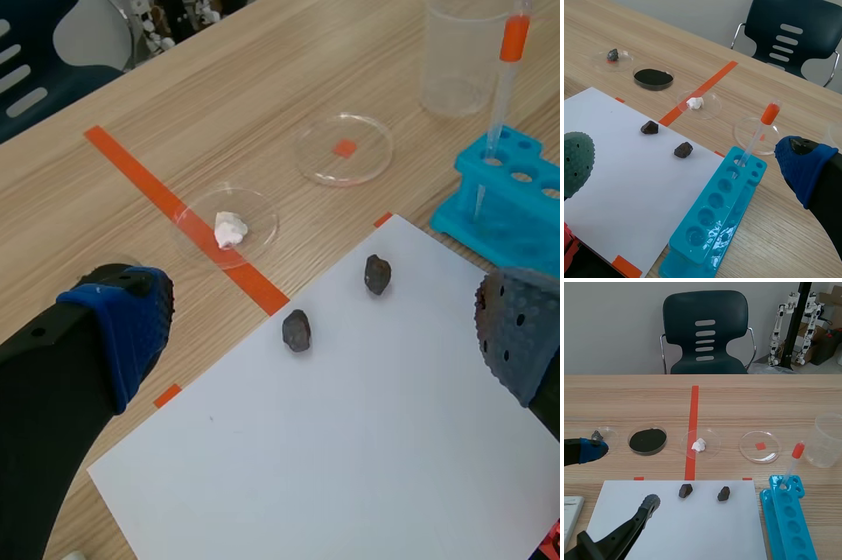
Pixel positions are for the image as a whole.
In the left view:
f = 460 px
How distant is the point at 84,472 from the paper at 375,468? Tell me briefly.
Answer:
approx 18.3 cm
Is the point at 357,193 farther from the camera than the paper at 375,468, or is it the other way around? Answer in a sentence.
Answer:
The point at 357,193 sits farther back.
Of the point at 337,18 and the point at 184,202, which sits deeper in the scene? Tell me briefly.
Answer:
The point at 337,18, I'd say.
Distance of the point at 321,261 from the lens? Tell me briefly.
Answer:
About 36.2 cm from the camera.
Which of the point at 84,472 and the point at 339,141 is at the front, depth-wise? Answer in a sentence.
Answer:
The point at 84,472 is closer to the camera.
